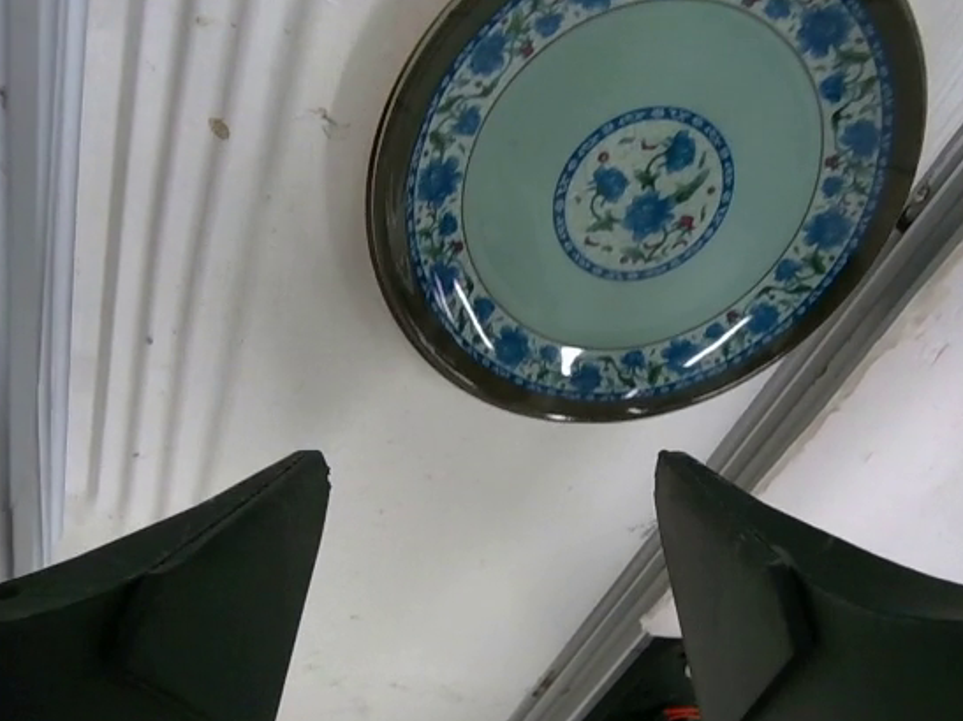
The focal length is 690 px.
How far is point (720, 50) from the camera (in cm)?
17.2
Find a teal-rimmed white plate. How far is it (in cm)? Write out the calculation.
Pixel: (643, 162)
Edge pixels: (370, 189), (909, 189)
Apparent size = 909 - 370 = 539 px
True size ≈ 15.0 cm
Distance from the camera = focal length · true size / apparent size = 690 · 15.0 / 539 = 19.2 cm
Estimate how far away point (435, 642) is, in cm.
33.7
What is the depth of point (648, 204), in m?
0.198
